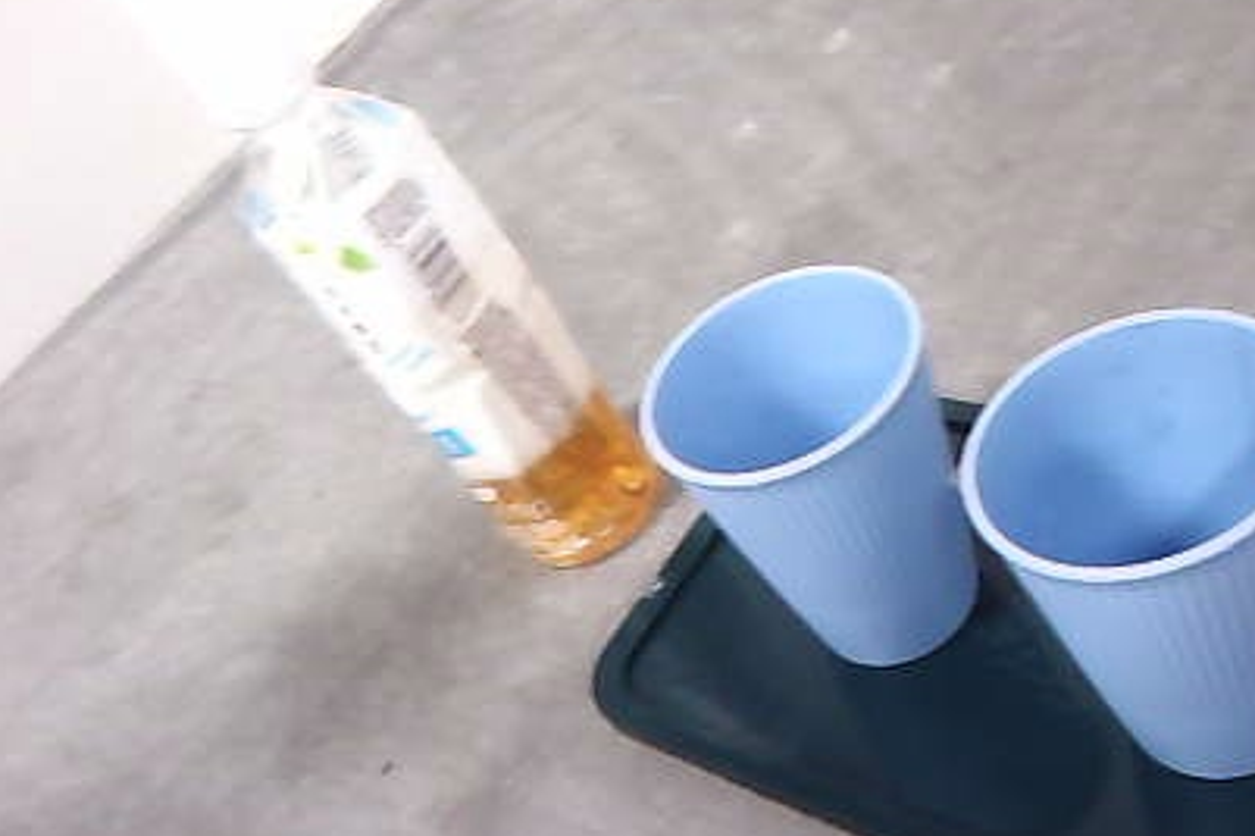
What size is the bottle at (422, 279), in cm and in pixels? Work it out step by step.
Physical size ≈ 19.1 cm
Endpoints: (282, 111), (633, 532)
Size in the image = √((633 - 282)² + (532 - 111)²) = 548 px
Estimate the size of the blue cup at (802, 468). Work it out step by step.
Physical size ≈ 11.9 cm
Endpoints: (760, 284), (847, 659)
Size in the image = √((847 - 760)² + (659 - 284)²) = 385 px
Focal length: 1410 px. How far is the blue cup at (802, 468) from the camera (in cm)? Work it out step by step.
Depth = focal length · physical size / size in the image = 1410 · 11.9 / 385 = 43.6 cm
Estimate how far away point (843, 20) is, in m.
0.711
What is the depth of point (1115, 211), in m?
0.544
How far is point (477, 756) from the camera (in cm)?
50.3
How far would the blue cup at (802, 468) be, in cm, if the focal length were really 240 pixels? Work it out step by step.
Depth = focal length · physical size / size in the image = 240 · 11.9 / 385 = 7.4 cm
